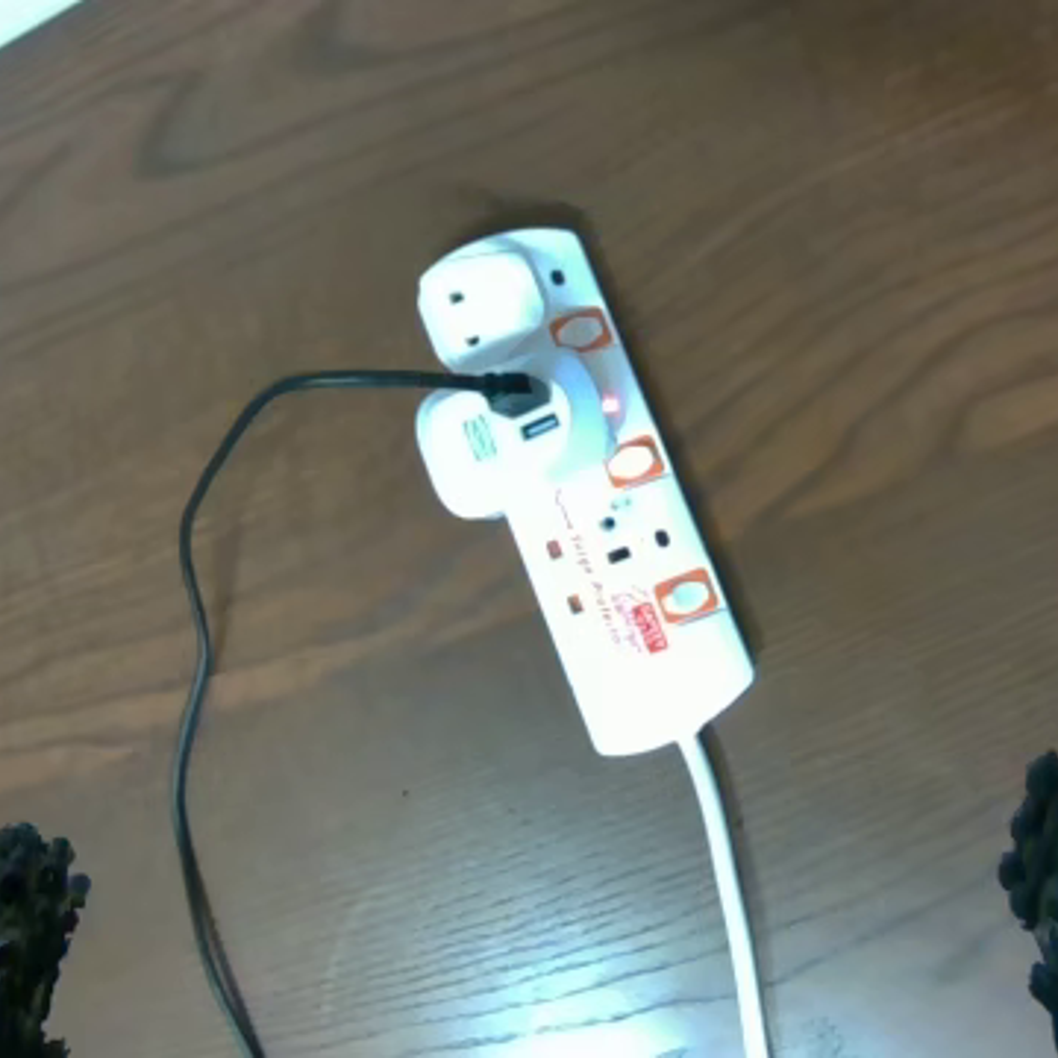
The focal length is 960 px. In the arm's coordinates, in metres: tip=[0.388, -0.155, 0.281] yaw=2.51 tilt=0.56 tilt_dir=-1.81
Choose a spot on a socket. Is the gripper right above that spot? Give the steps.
Socket: at (580, 483)
Spot straight below the gripper: (674, 680)
Error right in the image ≈ -0.034 m
Error up in the image ≈ 0.074 m
Image right, in the arm's axes = (cos(yaw), sin(yaw)) = (cos(2.51), sin(2.51)) = (-0.807, 0.590)
Image up, in the arm's axes = (-sin(yaw), cos(yaw)) = (-0.590, -0.807)
Move = error right · image right + error up · image up = -0.034 · (-0.807, 0.590) + 0.074 · (-0.590, -0.807) = (-0.016, -0.080) m
New position = tip + move = (0.388, -0.155) + (-0.016, -0.080) = (0.372, -0.235) m
Distance to move = √((-0.016)² + (-0.080)²) = 0.082 m
Lined up (within 0.02 m)? 0.082 ≥ 0.02, so no
